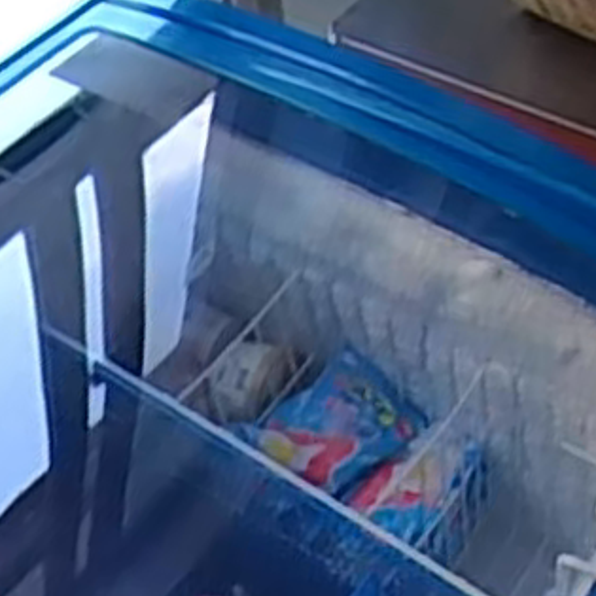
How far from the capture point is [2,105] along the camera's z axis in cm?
101.3

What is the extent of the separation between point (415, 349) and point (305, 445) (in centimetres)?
12.1

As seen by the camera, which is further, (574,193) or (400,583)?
(400,583)

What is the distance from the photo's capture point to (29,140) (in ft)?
3.42

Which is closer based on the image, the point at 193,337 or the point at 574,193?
the point at 574,193

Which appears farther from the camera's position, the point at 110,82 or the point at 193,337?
the point at 193,337

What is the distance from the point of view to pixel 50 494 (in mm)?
1145

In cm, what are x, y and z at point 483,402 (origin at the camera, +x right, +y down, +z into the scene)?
(15.0, 8.4, 101.7)

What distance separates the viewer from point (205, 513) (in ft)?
3.54

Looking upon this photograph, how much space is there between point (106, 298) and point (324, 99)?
430 millimetres

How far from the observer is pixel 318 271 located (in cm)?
102.6

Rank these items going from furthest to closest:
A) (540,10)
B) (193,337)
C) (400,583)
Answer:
(193,337)
(540,10)
(400,583)

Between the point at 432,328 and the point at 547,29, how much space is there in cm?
28.8

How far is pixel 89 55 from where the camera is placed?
100.3 cm

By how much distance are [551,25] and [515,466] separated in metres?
0.38

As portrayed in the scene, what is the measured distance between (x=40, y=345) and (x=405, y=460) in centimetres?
36.4

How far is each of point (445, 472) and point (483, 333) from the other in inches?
7.09

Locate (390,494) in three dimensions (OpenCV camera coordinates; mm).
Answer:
(76, 161, 1039)

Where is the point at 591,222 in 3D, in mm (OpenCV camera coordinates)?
(200, -51, 847)

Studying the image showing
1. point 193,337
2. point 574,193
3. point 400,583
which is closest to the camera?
point 574,193

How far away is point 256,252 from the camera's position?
1.08 meters

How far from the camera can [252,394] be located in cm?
109.6

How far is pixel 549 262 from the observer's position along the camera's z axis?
88.9cm
